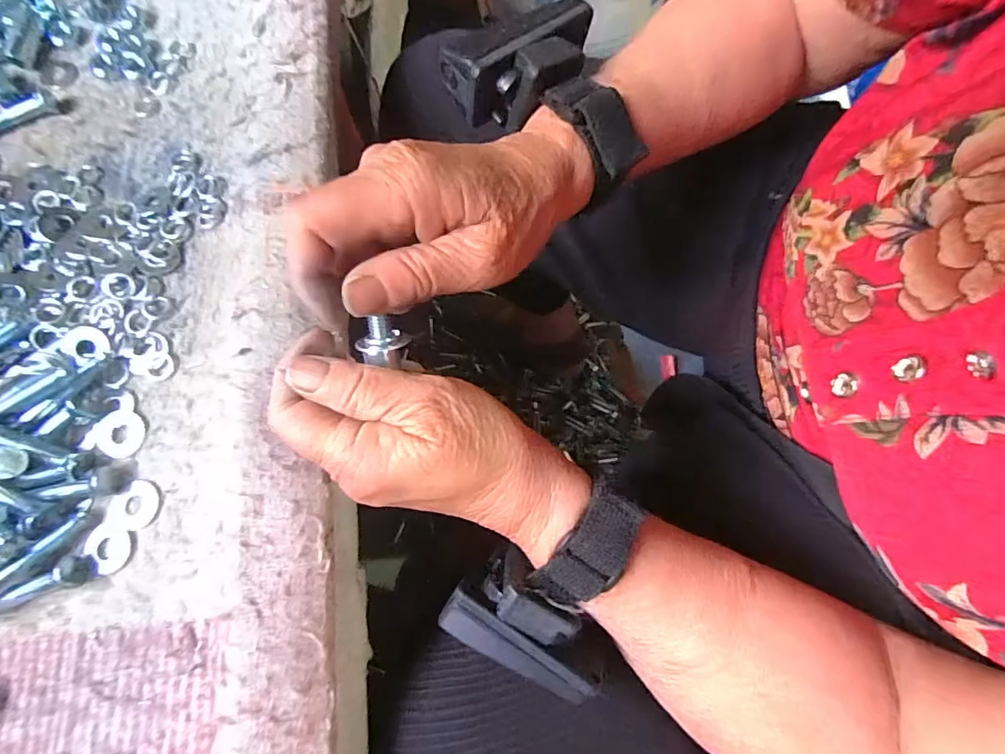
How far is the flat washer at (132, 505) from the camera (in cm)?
21.8
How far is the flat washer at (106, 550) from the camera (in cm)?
21.3
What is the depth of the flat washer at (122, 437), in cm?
22.8
